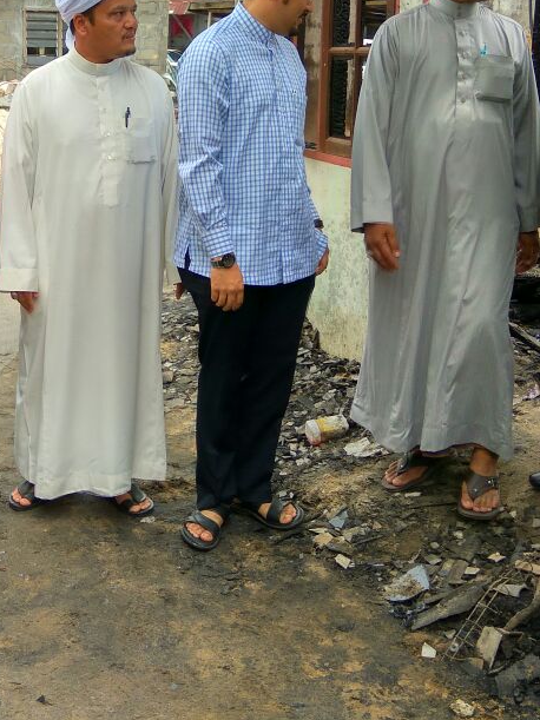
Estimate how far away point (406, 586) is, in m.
3.096
